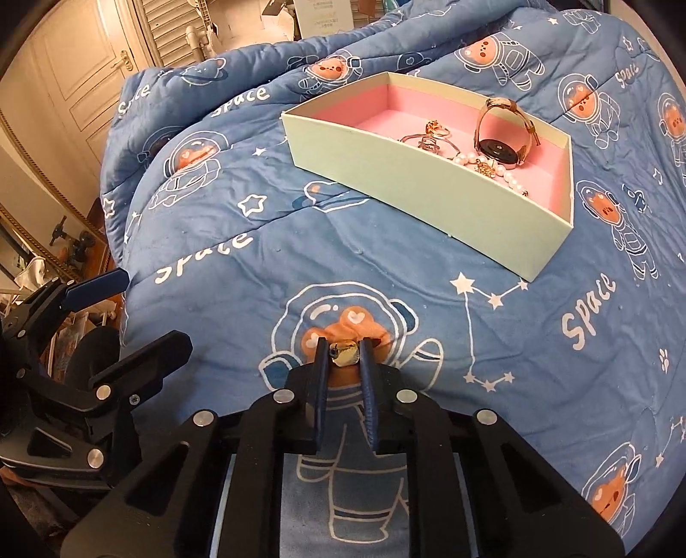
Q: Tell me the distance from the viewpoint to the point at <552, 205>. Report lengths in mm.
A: Its depth is about 148 mm.
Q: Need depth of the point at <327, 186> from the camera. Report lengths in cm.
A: Maybe 18 cm.
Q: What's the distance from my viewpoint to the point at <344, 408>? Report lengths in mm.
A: 102 mm or so.
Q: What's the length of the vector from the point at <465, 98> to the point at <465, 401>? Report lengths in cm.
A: 25 cm
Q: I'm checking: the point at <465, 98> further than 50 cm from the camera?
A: No.
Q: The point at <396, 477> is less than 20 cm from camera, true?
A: Yes.
